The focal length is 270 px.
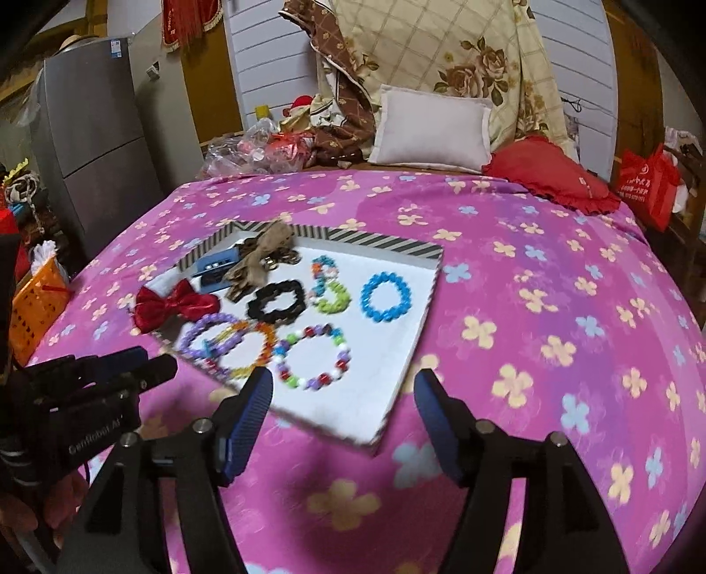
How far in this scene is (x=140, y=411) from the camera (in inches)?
7.93

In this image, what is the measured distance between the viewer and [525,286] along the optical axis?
26.8cm

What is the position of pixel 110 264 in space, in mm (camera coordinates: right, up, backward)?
(-567, 93, -483)

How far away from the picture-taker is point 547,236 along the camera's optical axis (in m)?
0.345

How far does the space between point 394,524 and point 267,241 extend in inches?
12.74

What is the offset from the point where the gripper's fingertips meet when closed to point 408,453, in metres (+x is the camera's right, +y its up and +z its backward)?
(0.046, -0.069, -0.034)

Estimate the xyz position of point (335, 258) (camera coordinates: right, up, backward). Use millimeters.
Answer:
(-6, 55, -342)

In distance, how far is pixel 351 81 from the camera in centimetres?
69.5

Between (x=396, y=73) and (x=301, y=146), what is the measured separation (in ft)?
1.544

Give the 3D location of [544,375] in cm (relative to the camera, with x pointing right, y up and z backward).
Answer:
(18.2, -6.6, -18.3)

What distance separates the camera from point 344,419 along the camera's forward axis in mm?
189

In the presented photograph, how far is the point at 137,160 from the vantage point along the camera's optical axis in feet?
3.196

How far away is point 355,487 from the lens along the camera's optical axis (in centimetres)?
14.9

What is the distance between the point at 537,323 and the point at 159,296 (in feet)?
1.356

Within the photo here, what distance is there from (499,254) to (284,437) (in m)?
0.337

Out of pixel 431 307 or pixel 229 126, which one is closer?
pixel 431 307

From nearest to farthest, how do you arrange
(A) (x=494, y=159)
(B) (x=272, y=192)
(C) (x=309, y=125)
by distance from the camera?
(B) (x=272, y=192)
(A) (x=494, y=159)
(C) (x=309, y=125)

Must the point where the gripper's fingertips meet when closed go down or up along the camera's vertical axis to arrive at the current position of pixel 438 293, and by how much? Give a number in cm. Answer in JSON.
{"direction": "up", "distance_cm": 4.6}

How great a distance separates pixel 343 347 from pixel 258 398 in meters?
0.141

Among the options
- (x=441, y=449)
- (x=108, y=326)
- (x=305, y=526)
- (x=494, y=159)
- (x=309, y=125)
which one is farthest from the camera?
(x=309, y=125)

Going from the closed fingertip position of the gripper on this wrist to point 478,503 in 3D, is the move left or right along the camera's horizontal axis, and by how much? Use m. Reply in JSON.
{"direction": "right", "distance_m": 0.032}

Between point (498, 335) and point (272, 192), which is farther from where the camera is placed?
point (272, 192)

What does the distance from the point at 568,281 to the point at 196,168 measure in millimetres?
1789

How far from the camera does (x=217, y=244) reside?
0.386m

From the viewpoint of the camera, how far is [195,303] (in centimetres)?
28.8

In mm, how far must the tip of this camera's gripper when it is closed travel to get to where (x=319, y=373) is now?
98

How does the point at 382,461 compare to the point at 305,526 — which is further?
the point at 382,461
